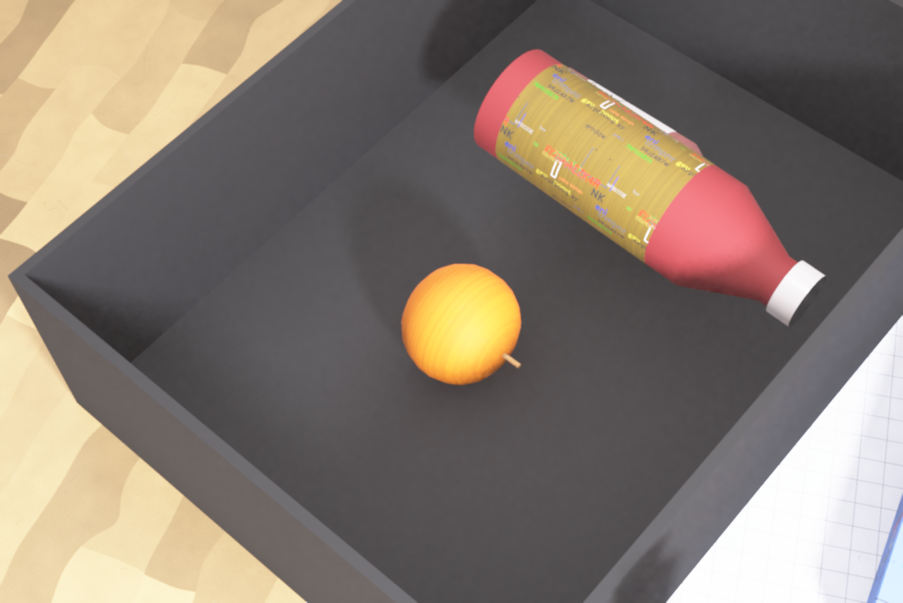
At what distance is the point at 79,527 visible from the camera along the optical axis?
704 mm

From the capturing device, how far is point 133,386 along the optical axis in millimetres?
616

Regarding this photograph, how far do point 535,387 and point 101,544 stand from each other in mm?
231

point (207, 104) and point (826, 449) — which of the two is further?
point (207, 104)

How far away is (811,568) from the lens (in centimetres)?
67.7

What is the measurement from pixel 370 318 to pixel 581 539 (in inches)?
6.59

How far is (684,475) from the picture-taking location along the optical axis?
0.703 m

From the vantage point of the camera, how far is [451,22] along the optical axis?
0.815 m

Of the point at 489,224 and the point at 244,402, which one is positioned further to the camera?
the point at 489,224

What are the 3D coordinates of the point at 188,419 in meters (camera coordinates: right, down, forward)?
(-0.111, 0.050, 0.598)

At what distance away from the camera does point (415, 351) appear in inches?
27.70

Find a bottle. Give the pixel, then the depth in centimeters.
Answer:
[639, 186], 68.7 centimeters

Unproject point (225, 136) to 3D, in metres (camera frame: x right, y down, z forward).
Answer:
(-0.112, -0.082, 0.704)

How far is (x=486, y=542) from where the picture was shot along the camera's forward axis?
0.688 meters

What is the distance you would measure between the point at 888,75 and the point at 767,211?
0.318ft

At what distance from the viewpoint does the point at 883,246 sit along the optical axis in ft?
2.533

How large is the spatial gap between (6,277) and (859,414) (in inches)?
18.35

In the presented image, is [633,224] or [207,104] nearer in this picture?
[633,224]
